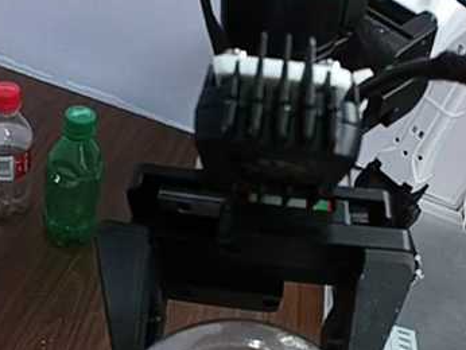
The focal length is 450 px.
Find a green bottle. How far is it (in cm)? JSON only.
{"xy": [72, 195], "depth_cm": 43.3}
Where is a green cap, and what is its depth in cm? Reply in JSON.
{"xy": [78, 120], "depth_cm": 39.8}
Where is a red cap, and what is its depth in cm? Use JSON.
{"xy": [4, 97], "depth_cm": 39.3}
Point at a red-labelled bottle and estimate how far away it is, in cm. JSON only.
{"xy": [2, 170], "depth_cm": 42.5}
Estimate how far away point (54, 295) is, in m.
0.42
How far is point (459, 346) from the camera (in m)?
0.51
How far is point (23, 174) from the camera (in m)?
0.45
